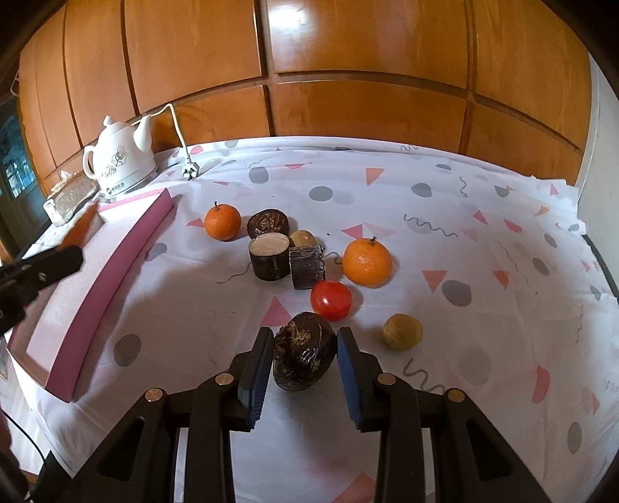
1. How far away does the spot at (320,421) sit from the point where this was shot?
0.115 m, roughly.
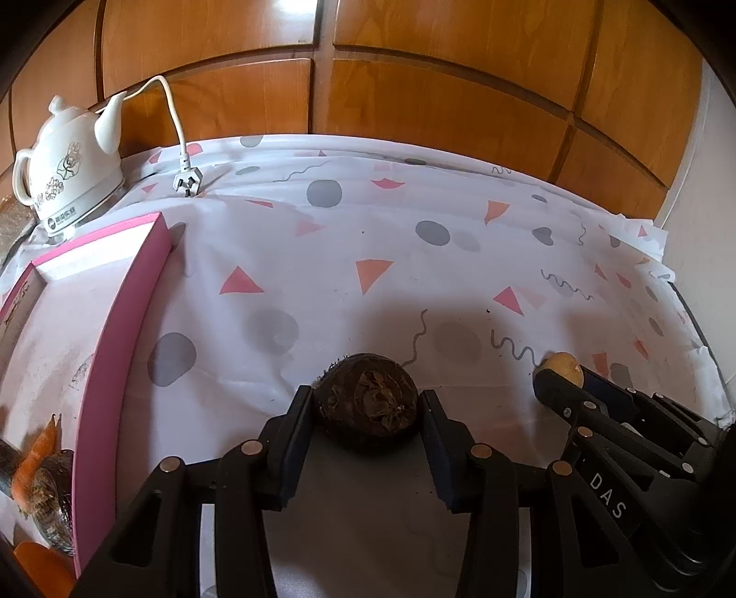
2. How far away does the spot at (151,447) sit from the point where this was shot?
0.087 m, roughly.
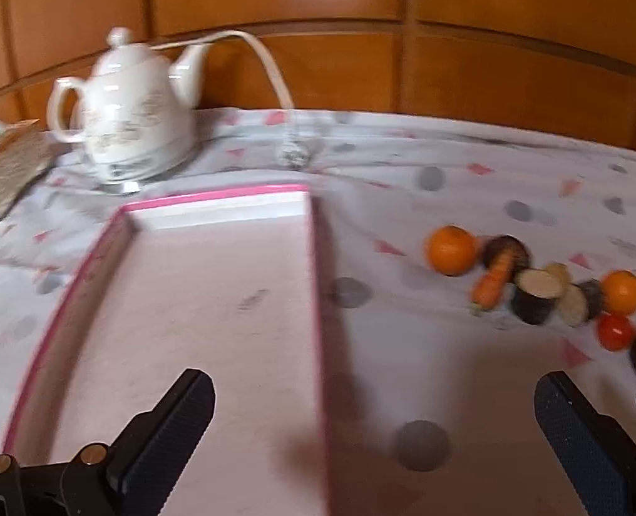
3. How far away does the spot at (340,368) sit from the point where this was shot?
0.219 m, roughly.
